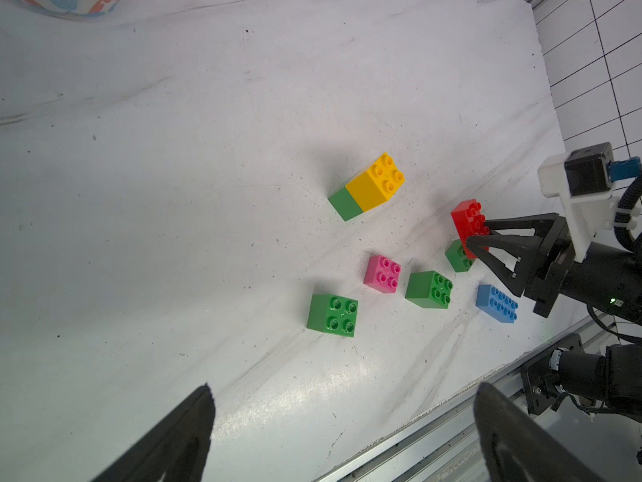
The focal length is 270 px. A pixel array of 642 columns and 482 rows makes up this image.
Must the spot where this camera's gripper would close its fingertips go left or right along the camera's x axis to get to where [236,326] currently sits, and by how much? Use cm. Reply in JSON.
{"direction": "left", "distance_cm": 7.7}

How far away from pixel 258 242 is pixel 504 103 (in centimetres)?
54.7

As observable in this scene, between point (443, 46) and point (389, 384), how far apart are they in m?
0.493

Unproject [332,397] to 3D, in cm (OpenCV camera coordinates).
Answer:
(1.2, 14.4, 26.5)

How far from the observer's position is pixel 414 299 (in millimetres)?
315

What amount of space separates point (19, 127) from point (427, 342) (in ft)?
1.351

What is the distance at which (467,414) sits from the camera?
13.53 inches

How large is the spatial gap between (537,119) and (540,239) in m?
0.455

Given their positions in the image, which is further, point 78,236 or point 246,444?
point 246,444

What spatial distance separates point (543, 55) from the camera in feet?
2.162

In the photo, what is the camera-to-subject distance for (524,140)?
1.710 ft

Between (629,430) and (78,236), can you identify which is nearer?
(78,236)

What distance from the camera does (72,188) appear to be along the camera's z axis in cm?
20.4

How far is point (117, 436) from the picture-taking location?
0.193 meters

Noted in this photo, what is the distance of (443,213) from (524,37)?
0.535 m

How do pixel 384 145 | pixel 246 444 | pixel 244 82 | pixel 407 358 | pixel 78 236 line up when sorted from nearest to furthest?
pixel 78 236, pixel 246 444, pixel 244 82, pixel 407 358, pixel 384 145

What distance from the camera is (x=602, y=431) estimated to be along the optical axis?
1.598 feet

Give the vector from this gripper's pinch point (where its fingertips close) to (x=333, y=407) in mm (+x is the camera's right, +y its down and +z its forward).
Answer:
(8, 102, 169)

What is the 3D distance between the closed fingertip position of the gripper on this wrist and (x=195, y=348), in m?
0.167

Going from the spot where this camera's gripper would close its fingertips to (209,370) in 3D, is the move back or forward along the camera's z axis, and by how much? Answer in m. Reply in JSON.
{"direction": "forward", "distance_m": 0.128}

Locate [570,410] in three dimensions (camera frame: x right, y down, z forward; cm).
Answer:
(43.6, 27.7, 44.8)

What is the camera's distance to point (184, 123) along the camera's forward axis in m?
0.245

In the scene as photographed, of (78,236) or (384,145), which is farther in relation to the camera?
(384,145)

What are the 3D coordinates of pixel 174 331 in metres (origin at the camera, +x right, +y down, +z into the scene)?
(-0.114, 0.066, 0.217)

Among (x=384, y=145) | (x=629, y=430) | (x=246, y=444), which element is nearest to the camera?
(x=246, y=444)

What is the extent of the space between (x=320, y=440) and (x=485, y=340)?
270mm

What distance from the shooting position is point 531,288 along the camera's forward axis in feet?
0.885
